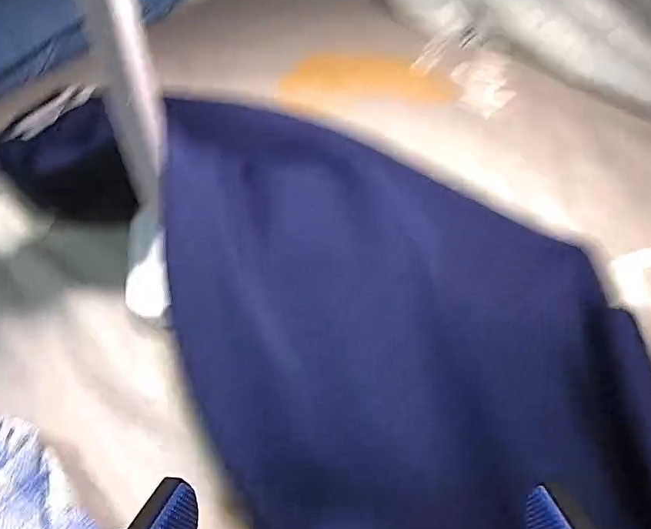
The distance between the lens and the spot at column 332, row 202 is 21 centimetres.
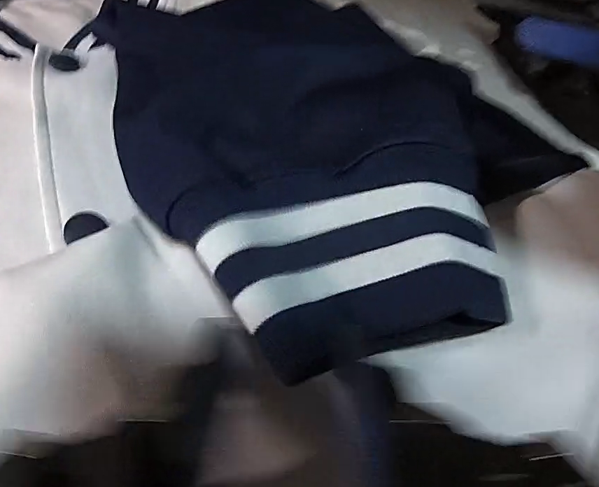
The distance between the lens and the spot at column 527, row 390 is 14 centimetres.
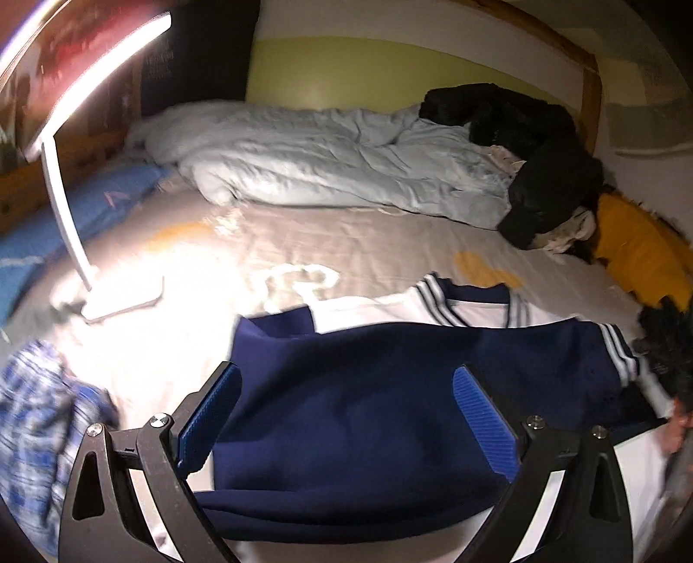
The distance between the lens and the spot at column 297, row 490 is 14 centimetres.
